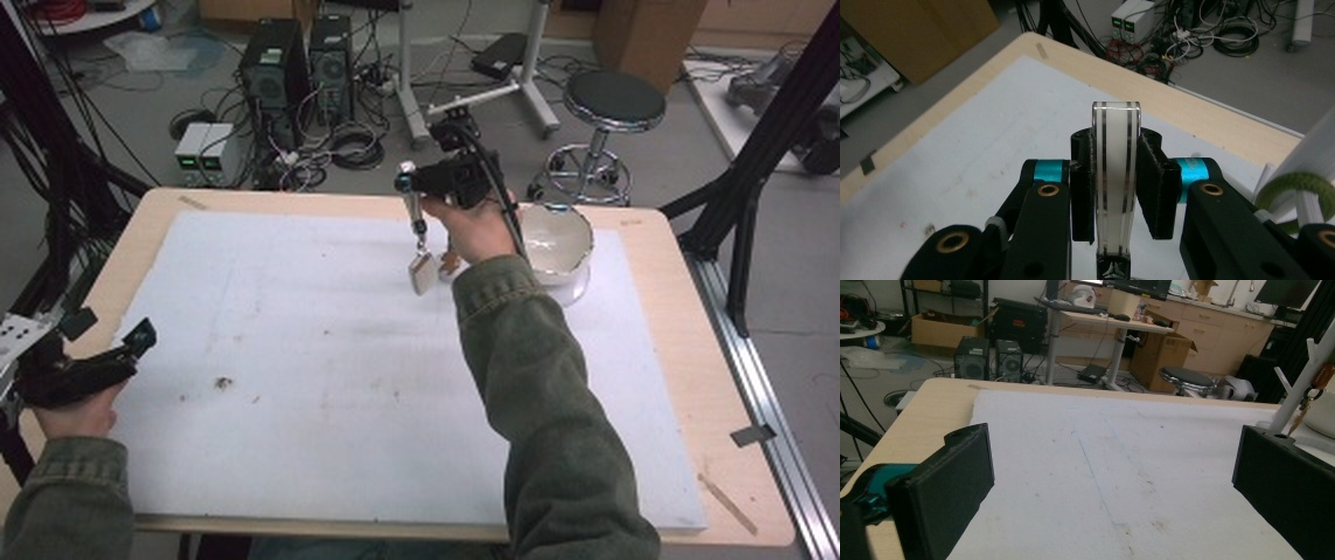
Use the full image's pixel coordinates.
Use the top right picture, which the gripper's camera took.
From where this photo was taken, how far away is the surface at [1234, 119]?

37.9 cm.

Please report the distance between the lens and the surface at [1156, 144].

9.2 cm.

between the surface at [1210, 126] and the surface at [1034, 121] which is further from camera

The surface at [1034, 121].

